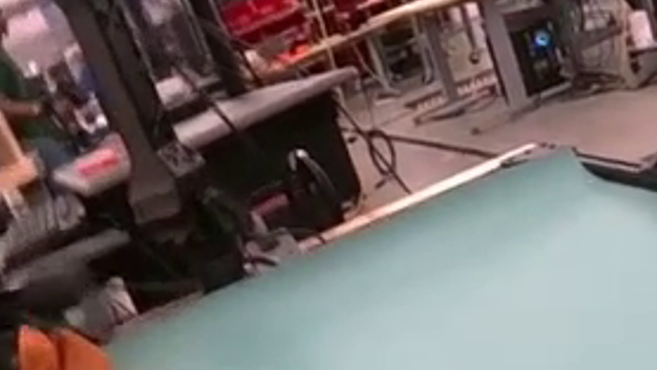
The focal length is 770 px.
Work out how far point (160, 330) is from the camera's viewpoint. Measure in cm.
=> 79.4 centimeters
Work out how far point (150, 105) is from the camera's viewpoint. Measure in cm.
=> 72.2 centimeters
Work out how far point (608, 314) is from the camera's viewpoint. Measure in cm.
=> 51.4 centimeters
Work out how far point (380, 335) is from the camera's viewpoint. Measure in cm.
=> 61.2 centimeters
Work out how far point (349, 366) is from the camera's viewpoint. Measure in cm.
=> 58.0 centimeters
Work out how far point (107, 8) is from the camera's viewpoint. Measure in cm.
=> 69.7 centimeters
